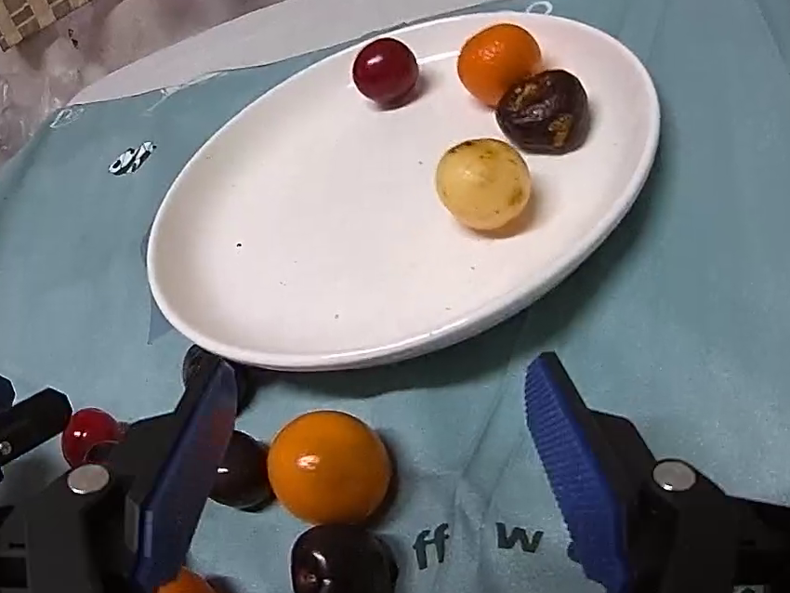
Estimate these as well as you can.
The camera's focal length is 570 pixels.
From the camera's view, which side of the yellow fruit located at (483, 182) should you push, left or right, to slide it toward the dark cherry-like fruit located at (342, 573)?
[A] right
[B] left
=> A
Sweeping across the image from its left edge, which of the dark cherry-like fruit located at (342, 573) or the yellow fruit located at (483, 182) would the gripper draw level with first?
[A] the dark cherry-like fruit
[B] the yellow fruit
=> A
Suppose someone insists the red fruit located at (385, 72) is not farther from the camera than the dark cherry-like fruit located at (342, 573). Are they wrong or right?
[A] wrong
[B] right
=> A
